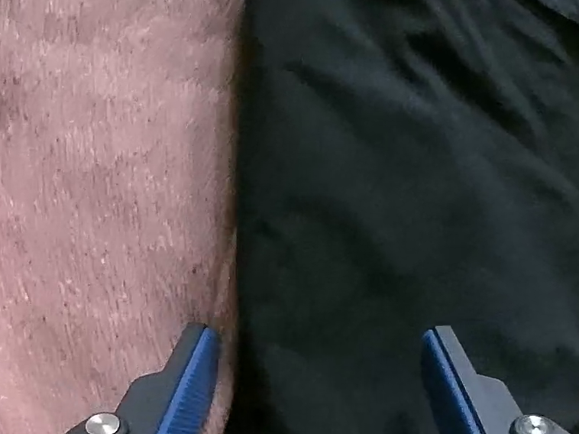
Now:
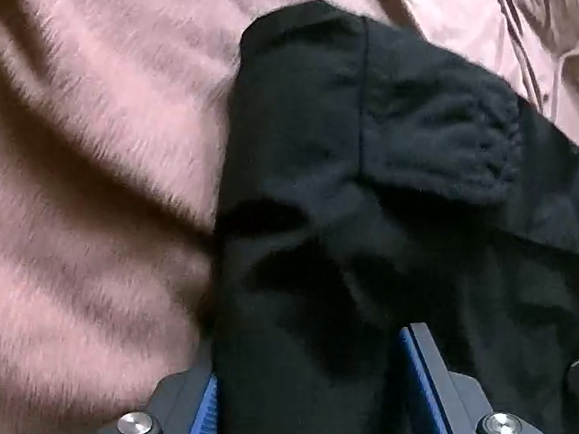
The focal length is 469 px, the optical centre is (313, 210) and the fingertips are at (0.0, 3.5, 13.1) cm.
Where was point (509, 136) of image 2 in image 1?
out of view
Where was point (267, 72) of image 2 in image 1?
out of view
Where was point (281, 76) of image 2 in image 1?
out of view
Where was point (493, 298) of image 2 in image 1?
[479, 2]
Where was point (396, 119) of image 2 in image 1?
out of view
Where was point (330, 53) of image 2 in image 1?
out of view
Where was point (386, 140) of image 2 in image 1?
out of view
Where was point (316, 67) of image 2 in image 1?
out of view
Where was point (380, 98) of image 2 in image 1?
out of view
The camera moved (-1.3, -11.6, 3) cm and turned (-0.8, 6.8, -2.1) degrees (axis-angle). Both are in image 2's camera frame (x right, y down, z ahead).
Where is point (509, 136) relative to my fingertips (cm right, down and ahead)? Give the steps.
Match in image 1: out of view, so can't triangulate
Estimated depth: about 13.4 cm
Right of the camera: about 6.0 cm
Down from the camera: about -2.3 cm
Offset = (right, down, depth) - fingertips = (6.0, -2.3, 13.4) - (0.0, 3.5, 13.1) = (6.0, -5.8, 0.3) cm
Between the fingers? no
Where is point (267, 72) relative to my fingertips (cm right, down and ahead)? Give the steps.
Match in image 1: out of view, so can't triangulate
Estimated depth: about 11.3 cm
Right of the camera = (x - centre x) * depth / focal length = (267 - 313) * 11.3 / 469 = -1.1 cm
Down from the camera = (y - centre y) * depth / focal length = (72 - 210) * 11.3 / 469 = -3.3 cm
Offset = (right, down, depth) - fingertips = (-1.1, -3.3, 11.3) - (0.0, 3.5, 13.1) = (-1.1, -6.8, -1.8) cm
Between the fingers? no
